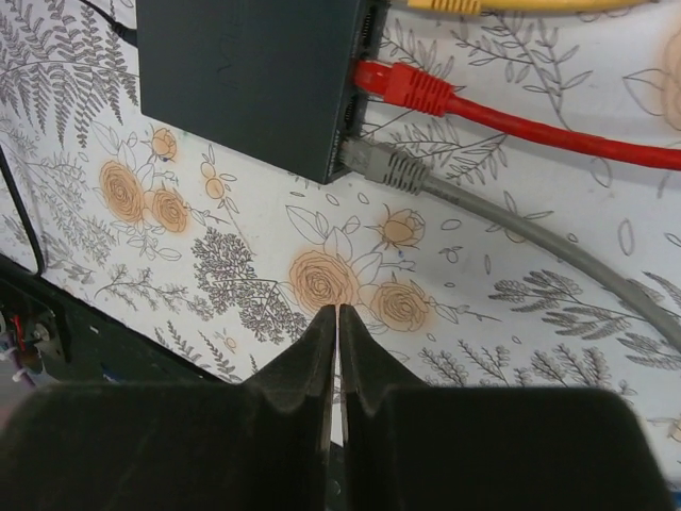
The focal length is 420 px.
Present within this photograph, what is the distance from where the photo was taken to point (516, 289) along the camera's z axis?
16.7 cm

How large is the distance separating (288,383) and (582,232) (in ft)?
0.40

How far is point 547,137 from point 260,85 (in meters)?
0.10

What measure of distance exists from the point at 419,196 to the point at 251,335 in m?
0.14

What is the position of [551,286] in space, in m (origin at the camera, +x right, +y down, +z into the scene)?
(0.081, 0.010, 0.161)

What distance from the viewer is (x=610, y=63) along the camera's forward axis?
126mm

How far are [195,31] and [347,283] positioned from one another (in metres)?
0.12

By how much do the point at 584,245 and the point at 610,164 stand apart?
0.096 feet

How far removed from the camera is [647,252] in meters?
0.14

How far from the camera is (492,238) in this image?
0.16 meters

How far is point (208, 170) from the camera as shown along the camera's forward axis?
21.9cm

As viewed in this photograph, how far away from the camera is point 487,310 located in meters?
0.18

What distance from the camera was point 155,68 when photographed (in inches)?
6.92

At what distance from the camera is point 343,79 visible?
141mm

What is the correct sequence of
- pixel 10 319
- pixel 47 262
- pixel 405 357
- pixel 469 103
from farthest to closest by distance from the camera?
pixel 10 319 > pixel 47 262 > pixel 405 357 > pixel 469 103

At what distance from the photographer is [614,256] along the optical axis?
0.15m

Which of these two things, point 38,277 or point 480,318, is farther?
point 38,277

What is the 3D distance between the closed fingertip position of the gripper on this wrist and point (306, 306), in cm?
7.7

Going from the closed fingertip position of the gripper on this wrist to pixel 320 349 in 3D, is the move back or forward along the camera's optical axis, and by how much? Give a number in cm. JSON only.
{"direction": "back", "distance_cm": 4.8}

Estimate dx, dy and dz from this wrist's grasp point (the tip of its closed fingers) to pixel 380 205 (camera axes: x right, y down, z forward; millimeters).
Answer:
(18, -43, 32)

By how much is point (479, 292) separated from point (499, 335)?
2.2 centimetres

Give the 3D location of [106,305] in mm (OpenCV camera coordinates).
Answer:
(-182, 35, 323)

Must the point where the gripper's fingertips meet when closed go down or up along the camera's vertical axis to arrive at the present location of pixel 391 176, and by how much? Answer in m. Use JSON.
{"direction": "up", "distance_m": 0.051}

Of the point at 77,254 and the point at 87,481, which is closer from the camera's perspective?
the point at 87,481

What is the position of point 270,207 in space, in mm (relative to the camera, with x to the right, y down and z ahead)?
(-35, -27, 209)

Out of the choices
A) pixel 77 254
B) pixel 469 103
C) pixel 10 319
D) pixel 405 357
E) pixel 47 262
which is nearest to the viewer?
pixel 469 103

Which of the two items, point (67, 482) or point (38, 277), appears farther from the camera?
point (38, 277)
